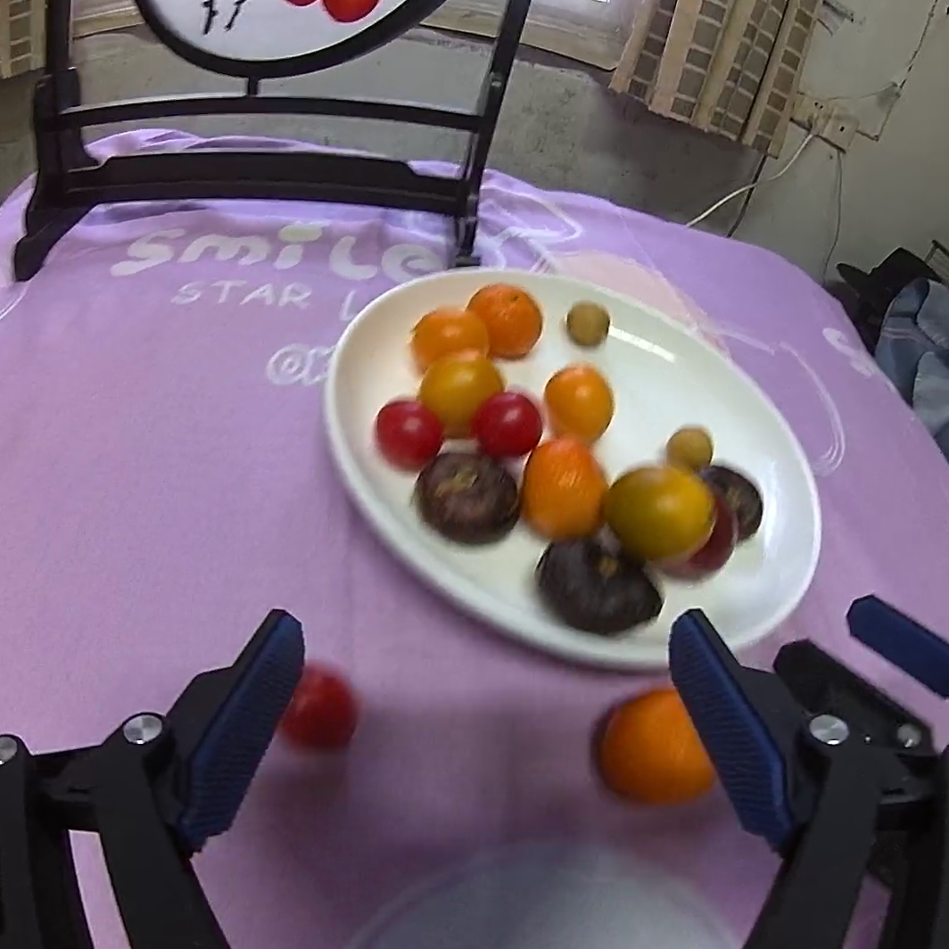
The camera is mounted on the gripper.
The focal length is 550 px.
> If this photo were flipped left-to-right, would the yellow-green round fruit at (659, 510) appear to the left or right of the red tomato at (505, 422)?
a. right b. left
b
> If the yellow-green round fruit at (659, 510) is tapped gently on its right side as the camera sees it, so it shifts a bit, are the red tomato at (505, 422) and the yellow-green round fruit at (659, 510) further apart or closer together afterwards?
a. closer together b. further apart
a
